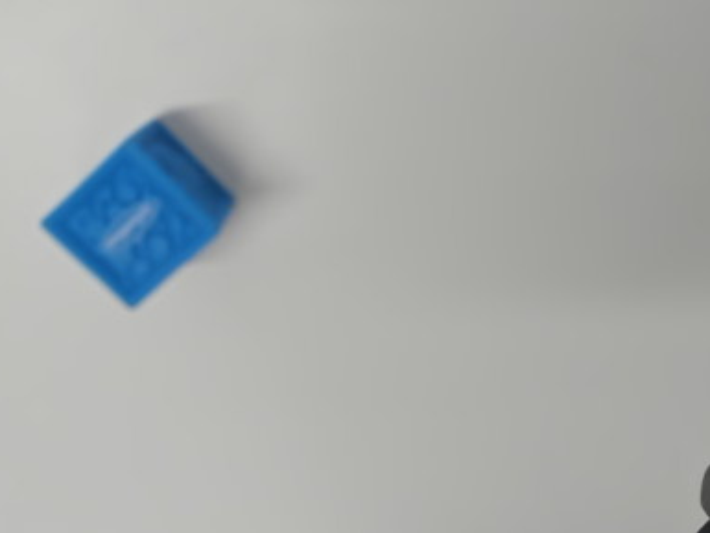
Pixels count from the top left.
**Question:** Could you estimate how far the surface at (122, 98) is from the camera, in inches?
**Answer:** Approximately 16.4 inches

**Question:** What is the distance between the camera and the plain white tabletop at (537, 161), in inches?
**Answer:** Approximately 16.6 inches

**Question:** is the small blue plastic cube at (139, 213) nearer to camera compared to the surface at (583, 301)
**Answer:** Yep

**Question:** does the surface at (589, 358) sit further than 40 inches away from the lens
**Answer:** Nope

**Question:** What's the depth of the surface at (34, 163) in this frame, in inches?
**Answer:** Approximately 16.8 inches

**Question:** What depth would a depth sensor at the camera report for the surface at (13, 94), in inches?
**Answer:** Approximately 16.4 inches

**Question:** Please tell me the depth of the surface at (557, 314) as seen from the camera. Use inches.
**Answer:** Approximately 17.6 inches

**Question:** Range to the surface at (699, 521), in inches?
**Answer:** Approximately 18.9 inches

